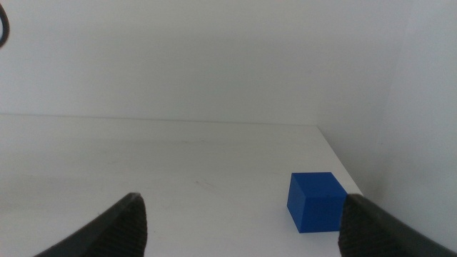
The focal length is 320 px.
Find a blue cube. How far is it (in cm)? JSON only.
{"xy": [318, 193], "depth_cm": 36.0}
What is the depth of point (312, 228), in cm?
37.3
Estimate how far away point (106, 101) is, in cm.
65.1
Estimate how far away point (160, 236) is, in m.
0.36
